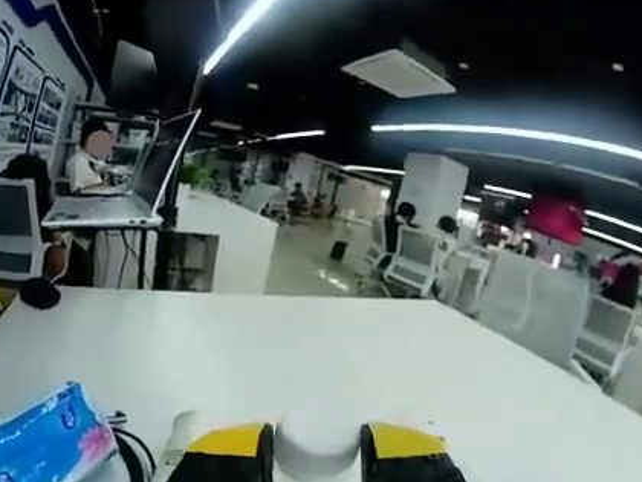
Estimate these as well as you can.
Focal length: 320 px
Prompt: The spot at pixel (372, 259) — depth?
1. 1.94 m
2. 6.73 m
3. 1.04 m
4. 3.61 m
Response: 4.

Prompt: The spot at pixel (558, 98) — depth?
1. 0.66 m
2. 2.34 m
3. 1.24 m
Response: 2.

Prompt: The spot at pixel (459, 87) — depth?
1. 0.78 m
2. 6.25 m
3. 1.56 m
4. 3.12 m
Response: 4.

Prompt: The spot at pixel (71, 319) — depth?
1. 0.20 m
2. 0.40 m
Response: 2.

